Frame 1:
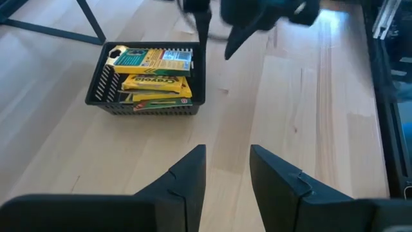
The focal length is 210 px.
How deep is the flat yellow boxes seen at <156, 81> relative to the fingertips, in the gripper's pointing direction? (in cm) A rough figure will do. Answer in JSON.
{"result_cm": 16}
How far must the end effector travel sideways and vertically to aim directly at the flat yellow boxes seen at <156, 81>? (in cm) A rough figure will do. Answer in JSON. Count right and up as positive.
{"right_cm": -7, "up_cm": 1}
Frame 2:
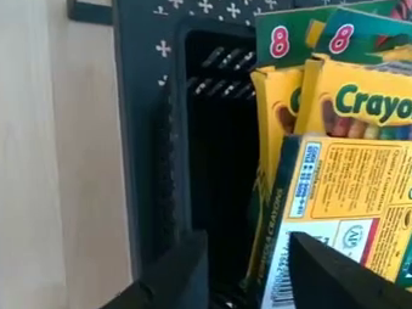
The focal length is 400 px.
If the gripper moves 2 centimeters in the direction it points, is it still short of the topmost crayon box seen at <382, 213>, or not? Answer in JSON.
{"result": true}
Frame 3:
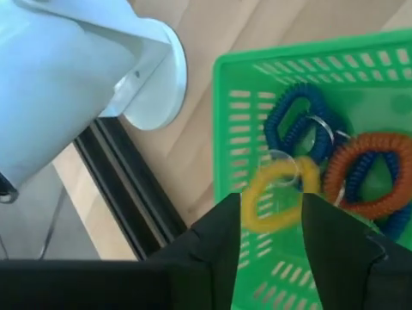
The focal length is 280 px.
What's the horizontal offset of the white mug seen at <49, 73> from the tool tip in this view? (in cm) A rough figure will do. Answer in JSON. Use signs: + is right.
{"right_cm": -12}
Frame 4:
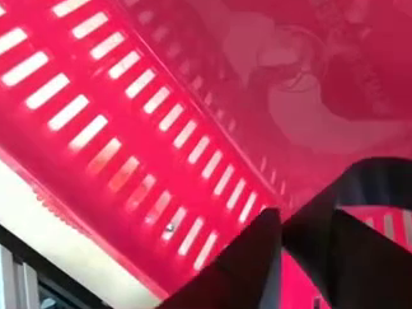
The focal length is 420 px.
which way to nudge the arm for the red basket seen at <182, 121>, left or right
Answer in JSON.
{"result": "left"}
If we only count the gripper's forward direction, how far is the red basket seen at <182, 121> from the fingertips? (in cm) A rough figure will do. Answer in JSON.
{"result_cm": 3}
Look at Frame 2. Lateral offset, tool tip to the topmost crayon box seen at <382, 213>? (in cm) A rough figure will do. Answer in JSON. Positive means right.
{"right_cm": 5}
